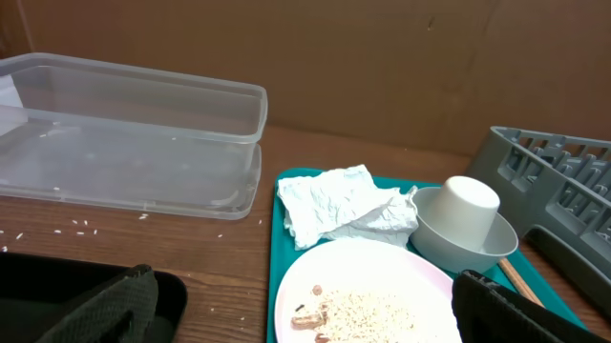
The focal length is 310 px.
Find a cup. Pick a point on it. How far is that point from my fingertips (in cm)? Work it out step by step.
Where the fingertips would meet: pixel (304, 282), depth ≈ 9.5 cm
Cup: pixel (461, 210), depth ≈ 32.2 cm
Ahead = object depth − fingertip depth = 32.2 − 9.5 = 22.7 cm
Right of the fingertips ≈ 16.1 cm
Down from the fingertips ≈ 0.5 cm
Distance = √(ahead² + right² + down²) = √(22.7² + 16.1² + 0.5²) = 27.8 cm
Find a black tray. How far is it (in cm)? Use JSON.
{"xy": [43, 281], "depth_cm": 22.6}
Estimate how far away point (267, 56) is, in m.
0.552
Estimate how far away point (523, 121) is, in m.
0.619
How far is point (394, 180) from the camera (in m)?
0.487
